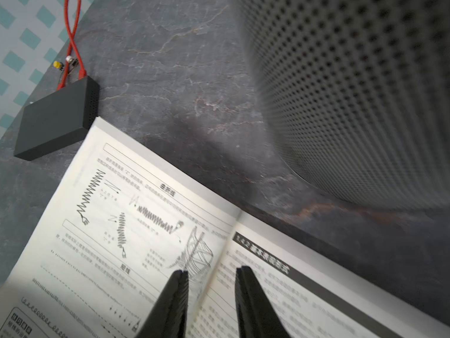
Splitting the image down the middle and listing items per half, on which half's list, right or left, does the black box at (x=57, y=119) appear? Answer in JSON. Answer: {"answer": "left"}
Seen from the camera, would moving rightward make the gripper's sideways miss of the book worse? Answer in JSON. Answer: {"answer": "yes"}
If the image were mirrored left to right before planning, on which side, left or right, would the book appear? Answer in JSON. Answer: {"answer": "right"}
